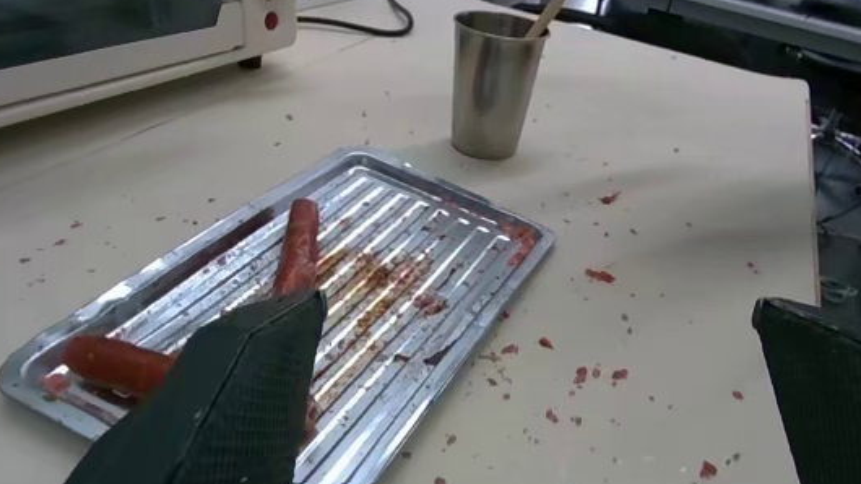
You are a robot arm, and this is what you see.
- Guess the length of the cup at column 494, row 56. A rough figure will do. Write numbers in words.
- Ten centimetres
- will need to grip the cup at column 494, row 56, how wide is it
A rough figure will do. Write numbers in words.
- Five centimetres
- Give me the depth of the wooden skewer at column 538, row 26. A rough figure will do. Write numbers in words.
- Forty-one centimetres
